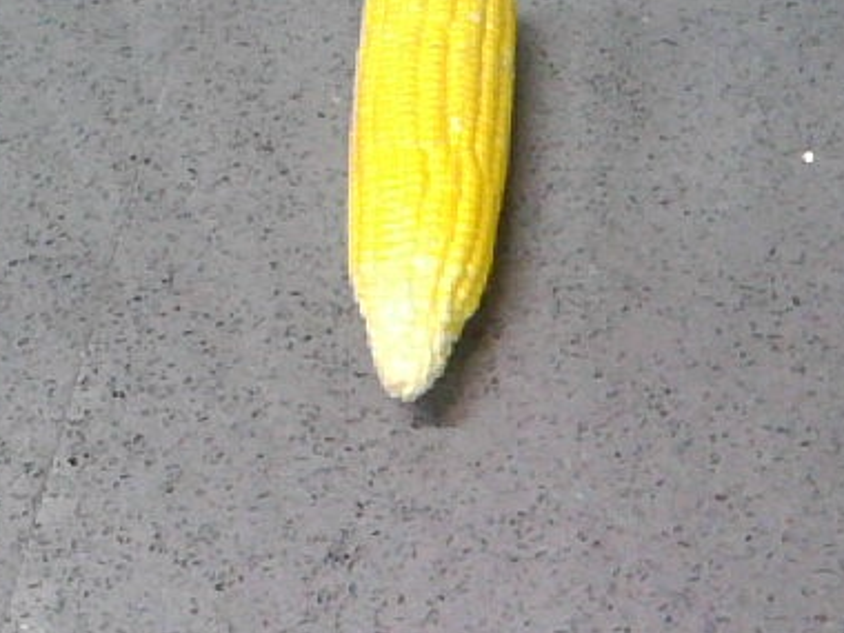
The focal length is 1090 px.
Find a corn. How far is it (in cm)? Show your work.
Location: (429, 152)
Opposite edges: (349, 164), (507, 174)
Size in the image = sqrt((507 - 349)^2 + (174 - 164)^2) = 158 px
Actual size: about 4.7 cm
Distance from the camera = focal length * actual size / size in the image = 1090 * 4.7 / 158 = 32.4 cm
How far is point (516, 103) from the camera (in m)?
0.388
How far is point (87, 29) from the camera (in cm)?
41.8
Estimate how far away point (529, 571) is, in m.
0.286
